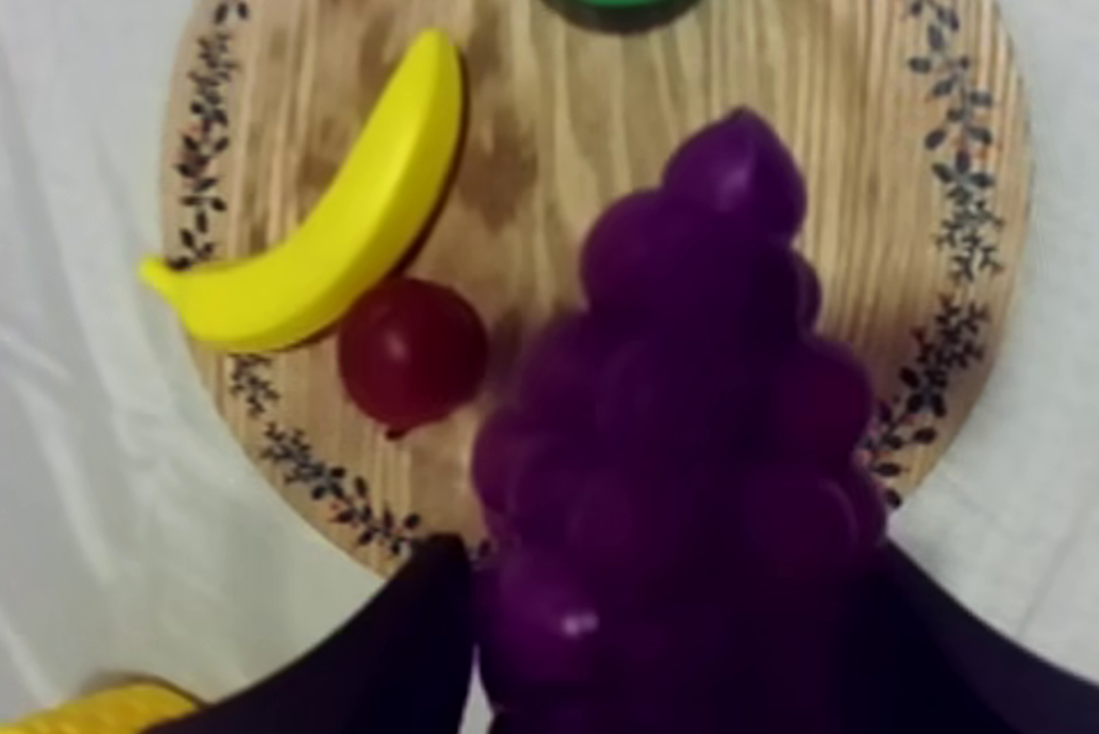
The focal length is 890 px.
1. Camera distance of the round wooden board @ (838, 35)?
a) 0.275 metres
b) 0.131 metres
a) 0.275 metres
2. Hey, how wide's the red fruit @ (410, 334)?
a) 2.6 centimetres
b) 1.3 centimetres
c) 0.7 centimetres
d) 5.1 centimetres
d) 5.1 centimetres
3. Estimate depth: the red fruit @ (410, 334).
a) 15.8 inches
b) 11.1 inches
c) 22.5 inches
b) 11.1 inches
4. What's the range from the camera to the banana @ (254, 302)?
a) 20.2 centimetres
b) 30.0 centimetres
b) 30.0 centimetres
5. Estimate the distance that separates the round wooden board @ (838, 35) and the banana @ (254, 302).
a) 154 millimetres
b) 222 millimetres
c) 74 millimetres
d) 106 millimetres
b) 222 millimetres
